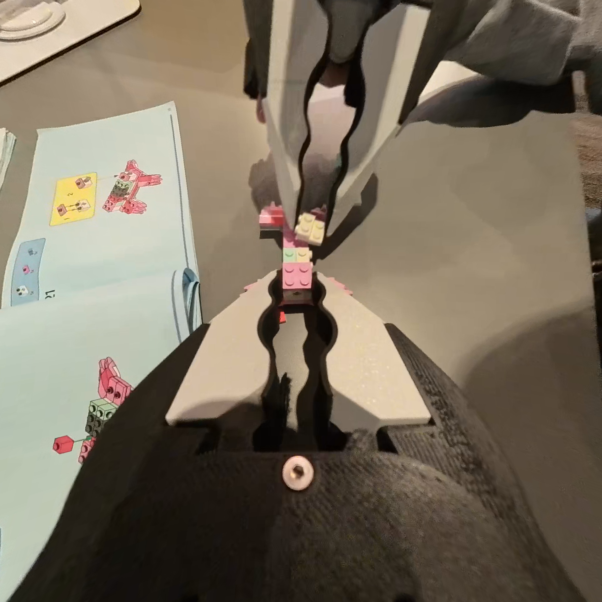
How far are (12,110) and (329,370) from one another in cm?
39.5

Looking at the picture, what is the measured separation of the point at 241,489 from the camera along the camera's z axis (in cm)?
4.8

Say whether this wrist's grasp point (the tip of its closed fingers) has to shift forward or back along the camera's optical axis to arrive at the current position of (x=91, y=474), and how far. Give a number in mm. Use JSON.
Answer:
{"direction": "back", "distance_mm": 99}

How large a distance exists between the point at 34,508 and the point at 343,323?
175mm

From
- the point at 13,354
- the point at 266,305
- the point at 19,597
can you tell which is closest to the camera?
the point at 19,597

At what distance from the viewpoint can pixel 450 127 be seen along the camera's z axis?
22.1 centimetres

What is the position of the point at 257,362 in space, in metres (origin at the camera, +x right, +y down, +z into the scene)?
(-0.014, 0.019, 0.079)

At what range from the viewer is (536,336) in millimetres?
152

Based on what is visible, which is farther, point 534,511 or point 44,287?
point 44,287

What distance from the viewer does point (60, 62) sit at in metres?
0.28

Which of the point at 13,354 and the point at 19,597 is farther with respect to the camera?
the point at 13,354

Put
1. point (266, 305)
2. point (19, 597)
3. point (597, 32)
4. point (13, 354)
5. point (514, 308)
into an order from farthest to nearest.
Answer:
point (597, 32) > point (514, 308) > point (13, 354) > point (266, 305) > point (19, 597)

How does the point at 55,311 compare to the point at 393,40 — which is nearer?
the point at 393,40

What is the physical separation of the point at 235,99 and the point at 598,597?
39.9 cm

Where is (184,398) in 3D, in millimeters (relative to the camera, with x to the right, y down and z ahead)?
(-31, 26, 68)

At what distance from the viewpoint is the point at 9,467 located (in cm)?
12.5

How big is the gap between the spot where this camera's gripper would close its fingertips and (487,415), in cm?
12.8

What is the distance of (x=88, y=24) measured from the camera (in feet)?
0.98

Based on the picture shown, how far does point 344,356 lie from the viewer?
0.08 metres

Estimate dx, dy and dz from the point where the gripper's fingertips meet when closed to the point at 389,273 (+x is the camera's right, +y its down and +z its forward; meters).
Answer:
(0.060, -0.003, 0.018)

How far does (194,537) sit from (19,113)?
0.39 meters

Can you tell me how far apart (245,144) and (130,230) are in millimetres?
120

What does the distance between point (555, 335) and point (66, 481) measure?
0.917 ft

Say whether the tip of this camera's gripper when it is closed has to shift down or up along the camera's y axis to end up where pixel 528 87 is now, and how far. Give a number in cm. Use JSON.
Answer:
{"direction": "up", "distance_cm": 18.6}

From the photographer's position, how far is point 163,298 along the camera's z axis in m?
0.14

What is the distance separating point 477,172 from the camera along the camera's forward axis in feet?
0.66

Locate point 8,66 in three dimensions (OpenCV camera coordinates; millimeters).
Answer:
(-310, -248, 268)
